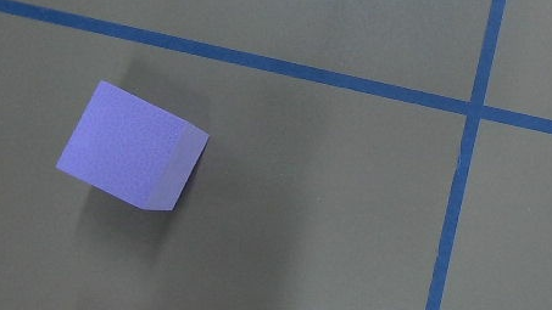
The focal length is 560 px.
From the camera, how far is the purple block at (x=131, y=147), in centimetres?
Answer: 35 centimetres
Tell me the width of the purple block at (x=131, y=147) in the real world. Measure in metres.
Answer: 0.08 metres
